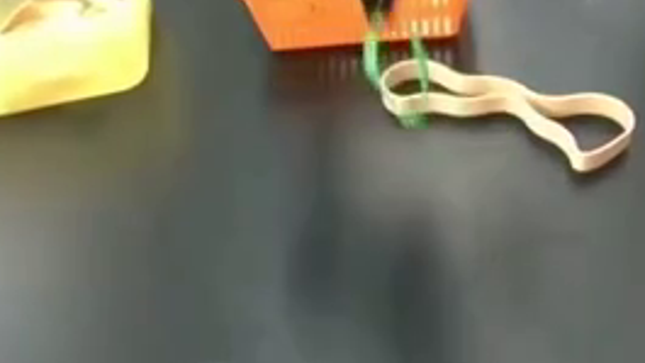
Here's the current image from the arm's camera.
How far is the point at (x=81, y=327) to the point at (x=205, y=123)? [cm] Digits only. -> 16.4
Work out how far the point at (x=205, y=123) is from the camera's viewpoint. [cm] Digits only. -> 52.1
If I drew a straight line from the point at (x=154, y=349) to the point at (x=468, y=361), how long would it be? [cm] Digits only. -> 16.1
For my depth test, please say which of the point at (x=468, y=361) and the point at (x=37, y=271) is the farther object. -> point at (x=37, y=271)
Guess how far the point at (x=621, y=300) is from the lens. [cm] Digits only. -> 38.7
Need depth of the point at (x=81, y=327) from the camera. [cm] Digits only. -> 42.1
